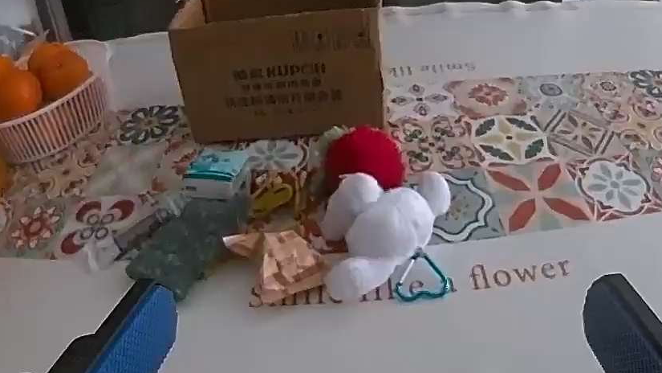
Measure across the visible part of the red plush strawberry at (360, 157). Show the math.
Actual span ≈ 7.5 cm
Edges: (323, 159), (402, 156)
Span in the image = √((402 − 323)² + (159 − 156)²) = 79 px
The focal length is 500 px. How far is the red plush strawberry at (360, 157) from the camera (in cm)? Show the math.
Depth = focal length × actual span ÷ span in the image = 500 × 7.5 ÷ 79 = 47.5 cm
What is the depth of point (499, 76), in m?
0.69
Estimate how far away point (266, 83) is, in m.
0.53
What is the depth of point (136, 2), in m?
0.90
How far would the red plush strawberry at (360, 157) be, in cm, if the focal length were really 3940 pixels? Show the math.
Depth = focal length × actual span ÷ span in the image = 3940 × 7.5 ÷ 79 = 374.1 cm
